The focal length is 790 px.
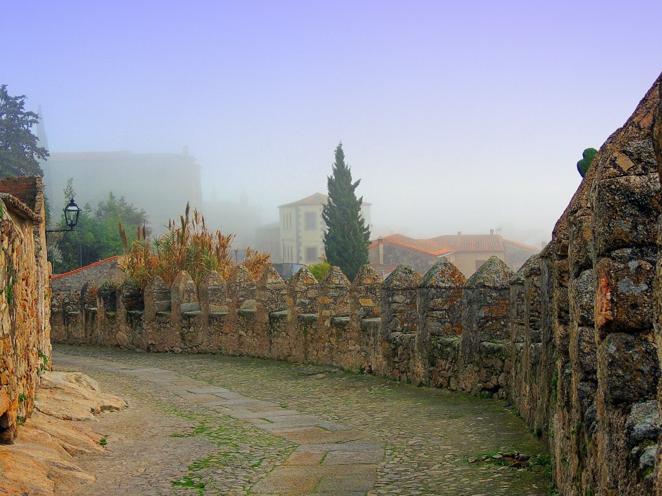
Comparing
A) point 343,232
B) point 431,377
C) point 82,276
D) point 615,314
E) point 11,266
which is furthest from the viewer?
point 343,232

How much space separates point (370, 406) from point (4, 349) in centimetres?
482

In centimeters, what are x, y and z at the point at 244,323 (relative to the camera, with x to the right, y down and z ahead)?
(-186, 161, 1684)

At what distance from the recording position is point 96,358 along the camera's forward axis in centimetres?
1762

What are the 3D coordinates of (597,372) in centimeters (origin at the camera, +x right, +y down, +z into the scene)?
(118, 55, 348)

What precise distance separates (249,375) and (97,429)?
5.67 m

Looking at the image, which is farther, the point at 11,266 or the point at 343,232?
the point at 343,232

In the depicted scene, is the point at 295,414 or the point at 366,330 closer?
the point at 295,414

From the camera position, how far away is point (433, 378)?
10.8 m

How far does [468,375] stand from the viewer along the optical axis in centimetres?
998

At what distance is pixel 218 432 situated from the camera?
8.36 metres

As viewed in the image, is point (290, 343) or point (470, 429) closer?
point (470, 429)

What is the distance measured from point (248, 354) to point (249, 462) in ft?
32.4

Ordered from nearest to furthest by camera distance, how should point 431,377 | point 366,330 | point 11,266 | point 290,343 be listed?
point 11,266 < point 431,377 < point 366,330 < point 290,343

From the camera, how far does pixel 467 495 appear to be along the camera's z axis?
5.42 meters

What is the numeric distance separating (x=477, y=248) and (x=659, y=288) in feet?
186

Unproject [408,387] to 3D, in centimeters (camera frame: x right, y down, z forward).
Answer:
(109, 196, 1101)

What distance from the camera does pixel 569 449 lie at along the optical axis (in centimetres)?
423

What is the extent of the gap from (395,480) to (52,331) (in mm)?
18762

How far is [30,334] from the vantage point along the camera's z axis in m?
8.55

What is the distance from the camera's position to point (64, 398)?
29.1 feet

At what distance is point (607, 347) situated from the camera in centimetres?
287

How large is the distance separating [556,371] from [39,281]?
8.52 metres
